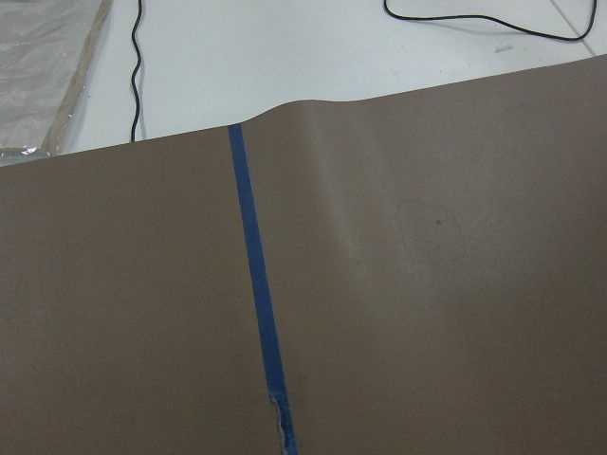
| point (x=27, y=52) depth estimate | 21.1 inches |
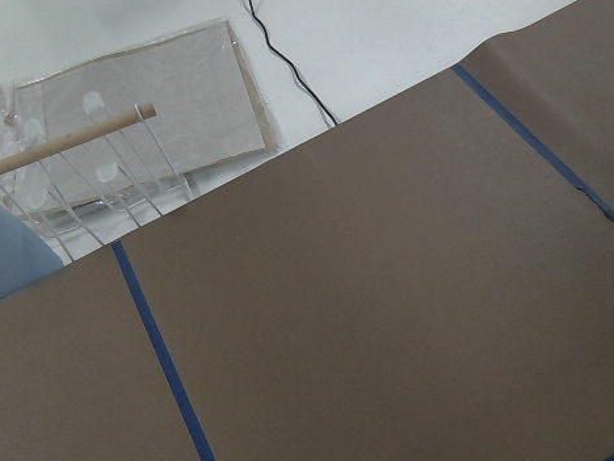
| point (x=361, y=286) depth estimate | 21.2 inches |
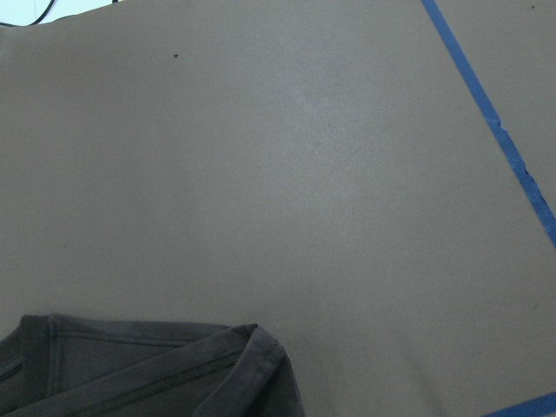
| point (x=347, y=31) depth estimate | 13.1 inches |
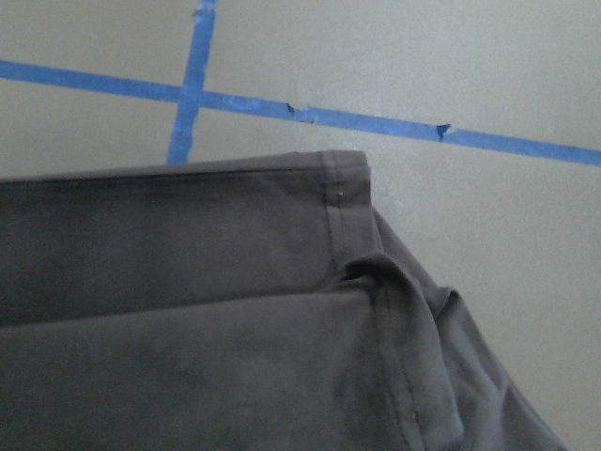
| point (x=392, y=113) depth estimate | 9.0 inches |
